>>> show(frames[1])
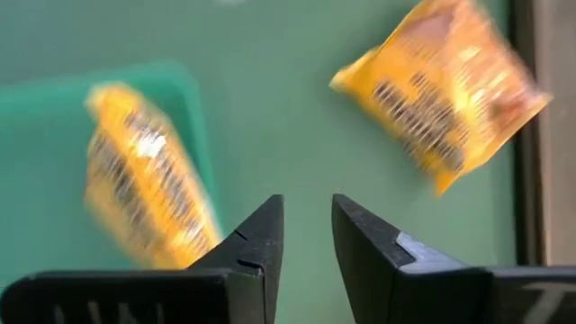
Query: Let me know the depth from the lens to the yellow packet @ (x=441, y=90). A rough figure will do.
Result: 23 cm
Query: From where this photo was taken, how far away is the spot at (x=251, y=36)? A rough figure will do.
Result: 25 cm
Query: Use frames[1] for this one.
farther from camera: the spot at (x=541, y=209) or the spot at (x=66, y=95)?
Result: the spot at (x=541, y=209)
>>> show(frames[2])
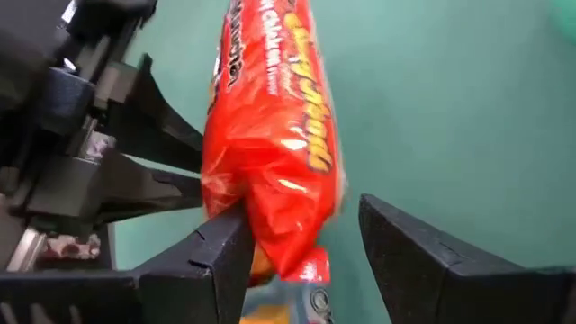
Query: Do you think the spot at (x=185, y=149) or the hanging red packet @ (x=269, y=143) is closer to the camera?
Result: the hanging red packet @ (x=269, y=143)
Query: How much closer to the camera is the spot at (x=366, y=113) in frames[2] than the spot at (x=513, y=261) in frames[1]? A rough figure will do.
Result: 15 cm
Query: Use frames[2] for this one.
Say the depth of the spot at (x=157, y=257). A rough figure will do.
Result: 6 cm
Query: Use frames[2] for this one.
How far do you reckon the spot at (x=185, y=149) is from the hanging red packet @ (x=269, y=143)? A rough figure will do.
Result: 9 cm
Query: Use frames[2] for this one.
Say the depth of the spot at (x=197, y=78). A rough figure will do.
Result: 28 cm
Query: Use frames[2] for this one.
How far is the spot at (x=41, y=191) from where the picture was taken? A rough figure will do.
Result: 11 cm
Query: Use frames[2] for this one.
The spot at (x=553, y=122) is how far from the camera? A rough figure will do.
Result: 10 cm
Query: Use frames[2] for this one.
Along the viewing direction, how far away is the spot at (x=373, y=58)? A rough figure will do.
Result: 16 cm
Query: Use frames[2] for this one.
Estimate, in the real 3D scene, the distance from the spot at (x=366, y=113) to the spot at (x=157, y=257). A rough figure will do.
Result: 12 cm
